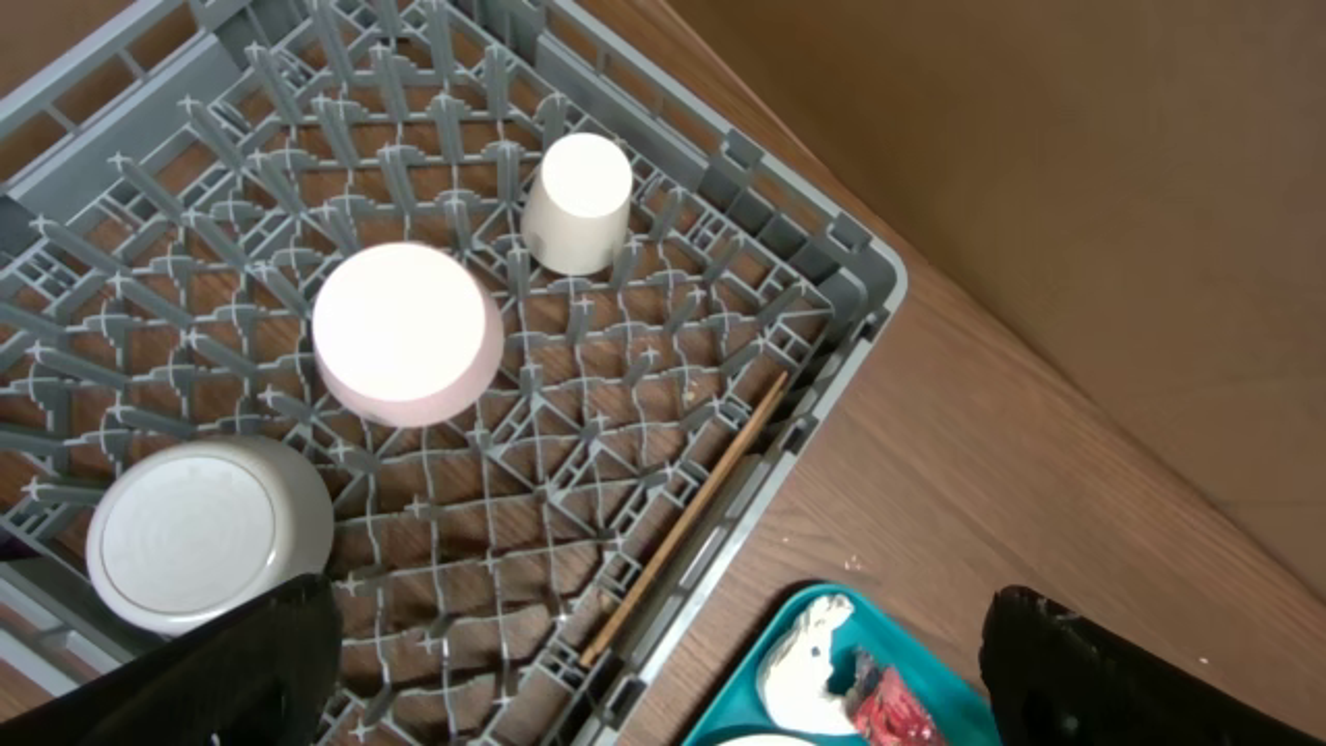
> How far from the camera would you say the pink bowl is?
0.401 m
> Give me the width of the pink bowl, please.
0.111 m
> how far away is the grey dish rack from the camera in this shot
0.480 m
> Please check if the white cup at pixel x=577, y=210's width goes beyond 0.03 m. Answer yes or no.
Yes
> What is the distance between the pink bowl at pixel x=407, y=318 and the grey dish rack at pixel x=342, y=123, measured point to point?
0.184 m
